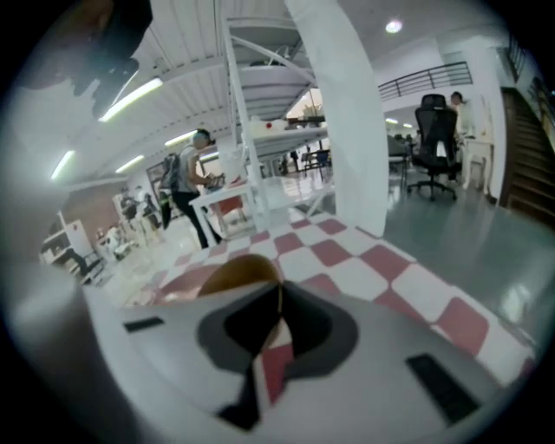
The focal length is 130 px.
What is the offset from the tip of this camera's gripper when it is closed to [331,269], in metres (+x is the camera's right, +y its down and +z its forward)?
(0.101, 0.044, 0.121)

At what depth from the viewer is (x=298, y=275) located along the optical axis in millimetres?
234

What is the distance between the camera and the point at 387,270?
183 mm

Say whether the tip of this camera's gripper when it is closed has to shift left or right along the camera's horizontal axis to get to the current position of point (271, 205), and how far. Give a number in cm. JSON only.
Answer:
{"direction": "left", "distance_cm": 5.5}

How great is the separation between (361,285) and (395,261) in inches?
3.46

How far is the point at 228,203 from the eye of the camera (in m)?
2.135

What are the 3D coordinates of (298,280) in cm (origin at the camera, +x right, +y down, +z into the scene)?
(3.1, 11.4, 22.3)

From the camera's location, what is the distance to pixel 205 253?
14.59 inches

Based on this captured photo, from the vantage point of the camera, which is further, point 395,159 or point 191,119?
point 191,119

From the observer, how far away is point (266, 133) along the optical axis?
1.952 feet

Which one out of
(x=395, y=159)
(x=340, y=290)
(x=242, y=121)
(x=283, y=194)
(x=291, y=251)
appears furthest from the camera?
(x=395, y=159)

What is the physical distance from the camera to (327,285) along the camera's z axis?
19.8 cm

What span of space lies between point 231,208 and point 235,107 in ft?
5.350

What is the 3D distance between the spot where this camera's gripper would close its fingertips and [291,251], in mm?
201

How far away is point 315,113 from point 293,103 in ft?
18.161

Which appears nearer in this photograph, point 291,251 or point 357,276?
point 357,276

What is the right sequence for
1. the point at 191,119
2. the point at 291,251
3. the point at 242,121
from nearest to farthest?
1. the point at 291,251
2. the point at 242,121
3. the point at 191,119

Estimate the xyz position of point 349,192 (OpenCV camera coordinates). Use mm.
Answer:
(376, -138, 665)

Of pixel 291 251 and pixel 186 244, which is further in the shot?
pixel 186 244

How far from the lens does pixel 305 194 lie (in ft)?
2.947

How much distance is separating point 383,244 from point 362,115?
0.610 m

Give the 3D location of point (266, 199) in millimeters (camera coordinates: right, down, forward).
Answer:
(-80, -98, 693)

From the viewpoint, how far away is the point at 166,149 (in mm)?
3227

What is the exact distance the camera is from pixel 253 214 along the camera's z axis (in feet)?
4.127

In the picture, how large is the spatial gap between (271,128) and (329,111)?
332mm

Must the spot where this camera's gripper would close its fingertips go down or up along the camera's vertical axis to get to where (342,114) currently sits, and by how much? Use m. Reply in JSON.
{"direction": "up", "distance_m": 0.549}

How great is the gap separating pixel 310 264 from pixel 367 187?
1.902 feet
